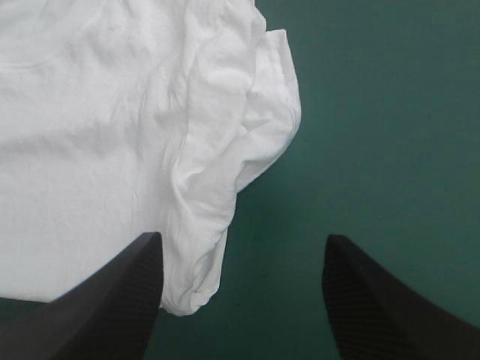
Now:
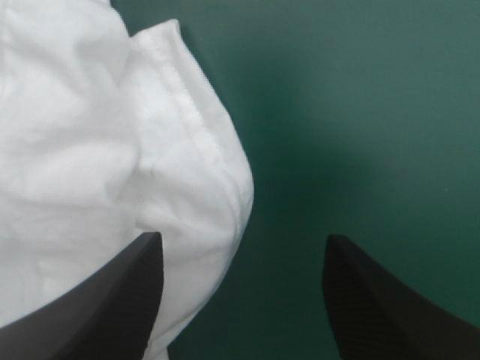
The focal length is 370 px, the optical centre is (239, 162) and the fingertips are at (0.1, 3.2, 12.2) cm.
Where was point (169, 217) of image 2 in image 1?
[259, 118]
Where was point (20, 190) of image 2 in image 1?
[205, 77]
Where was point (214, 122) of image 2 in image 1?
[289, 81]
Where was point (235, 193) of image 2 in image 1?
[294, 113]
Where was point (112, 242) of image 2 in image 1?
[237, 115]
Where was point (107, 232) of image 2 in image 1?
[237, 109]
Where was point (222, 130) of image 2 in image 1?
[292, 86]
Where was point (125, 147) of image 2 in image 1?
[249, 77]
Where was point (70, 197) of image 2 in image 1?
[224, 87]
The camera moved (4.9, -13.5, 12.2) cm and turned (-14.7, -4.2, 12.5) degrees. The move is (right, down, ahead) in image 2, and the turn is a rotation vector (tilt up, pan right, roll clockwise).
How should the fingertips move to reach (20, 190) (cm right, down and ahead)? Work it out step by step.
Match in image 1: (205, 77)
Lens distortion: small
Without the rotation = (205, 77) rotated by (14.7, 4.2, -12.5) degrees = (200, -22)
Disparity in y = -22 - 190 = -212 px
Pixels from centre = -22 - 162 = -184 px
Depth = (focal length × move down - pixels from centre × move ahead) / disparity = (370 × (-13.5) - (-184) × 12.2) / (-212) = (-4995 - (-2244.8)) / (-212) = -2750.2 / (-212) = 13.0 cm
Right of the camera = (x - centre x) × depth / focal length = (20 - 239) × 13.0 / 370 = -7.7 cm
Down from the camera = (y - centre y) × depth / focal length = (190 - 162) × 13.0 / 370 = 1.0 cm
Offset = (right, down, depth) - fingertips = (-7.7, 1.0, 13.0) - (0.1, 3.2, 12.2) = (-7.8, -2.2, 0.8) cm
Is that point where the fingertips would close? no
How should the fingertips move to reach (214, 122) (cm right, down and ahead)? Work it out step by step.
Match in image 1: (289, 81)
Lens distortion: small
Without the rotation = (289, 81) rotated by (14.7, 4.2, -12.5) degrees = (291, -41)
Disparity in y = -41 - 122 = -163 px
Pixels from centre = -41 - 162 = -203 px
Depth = (focal length × move down - pixels from centre × move ahead) / disparity = (370 × (-13.5) - (-203) × 12.2) / (-163) = (-4995 - (-2476.6)) / (-163) = -2518.4 / (-163) = 15.5 cm
Right of the camera = (x - centre x) × depth / focal length = (214 - 239) × 15.5 / 370 = -1.0 cm
Down from the camera = (y - centre y) × depth / focal length = (122 - 162) × 15.5 / 370 = -1.7 cm
Offset = (right, down, depth) - fingertips = (-1.0, -1.7, 15.5) - (0.1, 3.2, 12.2) = (-1.1, -4.9, 3.3) cm
Is that point where the fingertips would close? no
